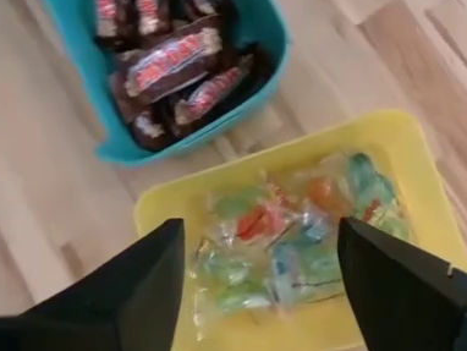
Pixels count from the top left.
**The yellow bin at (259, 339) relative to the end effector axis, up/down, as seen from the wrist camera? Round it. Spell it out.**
Down: fifteen centimetres.

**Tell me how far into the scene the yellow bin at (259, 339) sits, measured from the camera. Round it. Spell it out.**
Twenty-eight centimetres.

